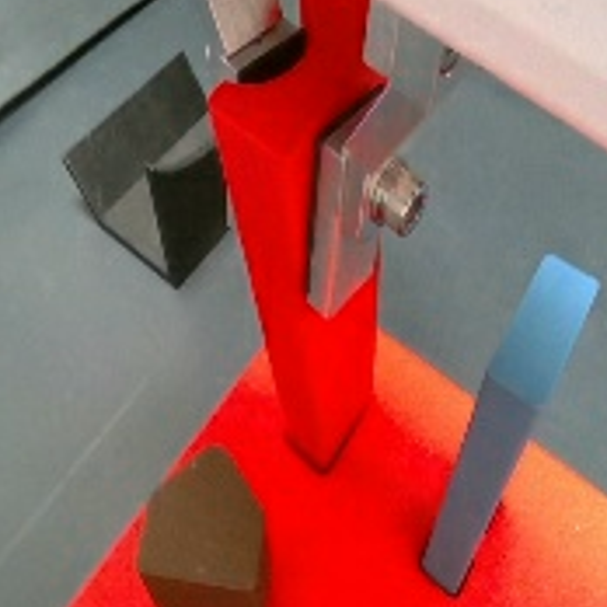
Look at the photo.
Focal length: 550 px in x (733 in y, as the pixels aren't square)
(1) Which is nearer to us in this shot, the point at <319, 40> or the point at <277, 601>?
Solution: the point at <319, 40>
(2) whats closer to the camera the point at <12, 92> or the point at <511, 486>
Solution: the point at <511, 486>
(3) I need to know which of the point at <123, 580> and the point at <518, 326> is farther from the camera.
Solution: the point at <123, 580>
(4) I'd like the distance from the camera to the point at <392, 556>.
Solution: 221 millimeters
